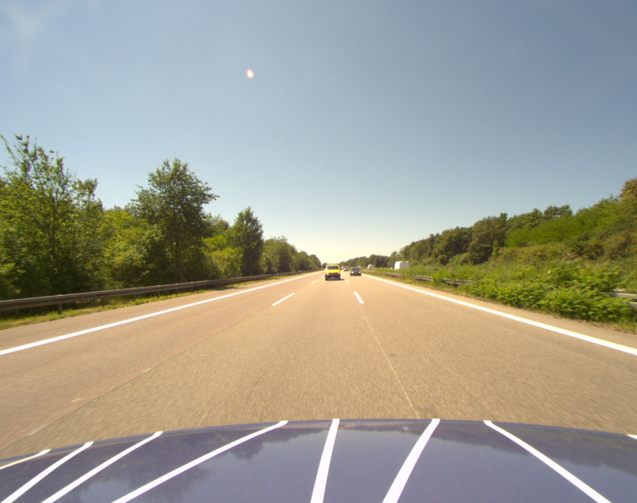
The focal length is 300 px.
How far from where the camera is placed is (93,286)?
650 inches

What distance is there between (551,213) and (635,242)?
39194mm

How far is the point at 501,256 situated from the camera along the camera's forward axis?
55.9 metres

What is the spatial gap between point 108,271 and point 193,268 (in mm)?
7552

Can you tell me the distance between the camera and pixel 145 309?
43.7ft

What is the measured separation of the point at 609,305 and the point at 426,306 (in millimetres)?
5456

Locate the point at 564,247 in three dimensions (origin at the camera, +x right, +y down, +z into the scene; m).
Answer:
(34.16, -0.53, 38.91)

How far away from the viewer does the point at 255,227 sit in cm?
4871

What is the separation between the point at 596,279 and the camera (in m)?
7.93

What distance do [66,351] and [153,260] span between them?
1867cm

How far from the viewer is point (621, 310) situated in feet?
21.5

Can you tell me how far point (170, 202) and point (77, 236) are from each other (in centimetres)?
977

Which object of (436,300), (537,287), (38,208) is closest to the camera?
(537,287)

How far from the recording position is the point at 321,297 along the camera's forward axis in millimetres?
16291

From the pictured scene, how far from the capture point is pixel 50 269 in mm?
14920

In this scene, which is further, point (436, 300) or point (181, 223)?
point (181, 223)

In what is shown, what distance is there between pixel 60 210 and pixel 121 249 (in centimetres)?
541

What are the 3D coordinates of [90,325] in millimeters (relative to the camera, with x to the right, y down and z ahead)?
(-7366, 2427, 9940)

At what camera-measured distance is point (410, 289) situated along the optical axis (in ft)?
63.3

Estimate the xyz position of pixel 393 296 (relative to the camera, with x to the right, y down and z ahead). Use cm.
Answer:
(402, 243, 1530)

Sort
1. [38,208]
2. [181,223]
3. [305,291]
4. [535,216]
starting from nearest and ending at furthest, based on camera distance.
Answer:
1. [38,208]
2. [305,291]
3. [181,223]
4. [535,216]

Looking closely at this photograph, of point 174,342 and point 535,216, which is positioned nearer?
point 174,342
